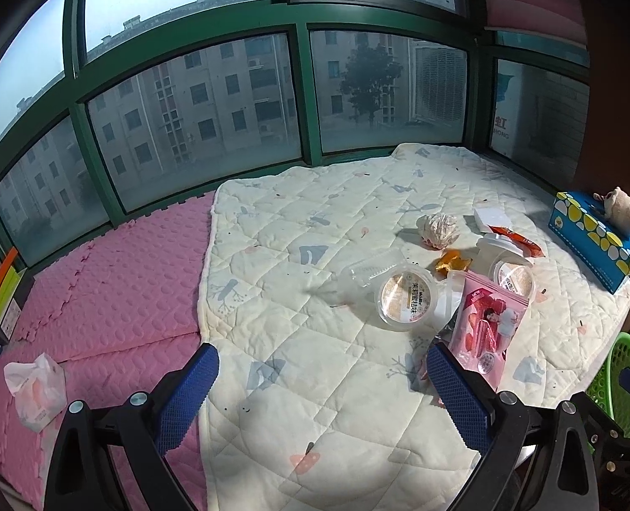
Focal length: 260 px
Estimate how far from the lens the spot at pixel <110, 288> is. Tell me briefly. Close to 14.6 inches.
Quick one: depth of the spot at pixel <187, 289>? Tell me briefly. About 13.5 inches from the camera.
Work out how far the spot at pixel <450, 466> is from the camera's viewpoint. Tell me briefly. It's about 5.5 inches away.
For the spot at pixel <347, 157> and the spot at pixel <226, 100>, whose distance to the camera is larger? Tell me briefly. The spot at pixel <347, 157>, I'd say.
